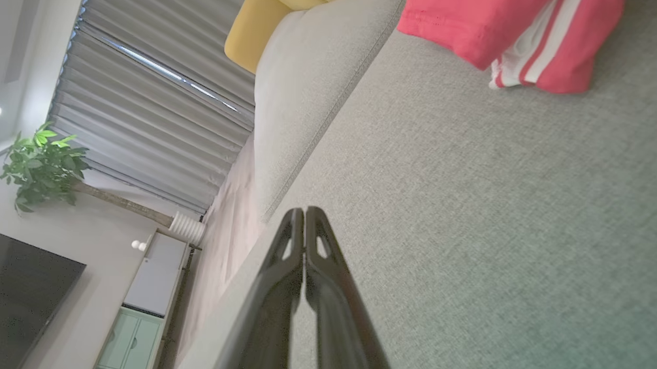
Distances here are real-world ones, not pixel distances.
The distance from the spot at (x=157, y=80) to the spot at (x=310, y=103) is 337 cm.
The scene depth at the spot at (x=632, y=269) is 11 cm.
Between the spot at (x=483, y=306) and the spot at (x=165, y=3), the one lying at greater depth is the spot at (x=165, y=3).
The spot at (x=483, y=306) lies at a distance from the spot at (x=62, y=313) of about 296 cm.
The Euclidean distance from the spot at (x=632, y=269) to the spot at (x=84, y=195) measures 407 cm.
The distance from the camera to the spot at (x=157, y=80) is 331 cm.
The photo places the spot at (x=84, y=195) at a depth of 317 cm.
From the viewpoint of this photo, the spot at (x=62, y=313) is 213 cm away.
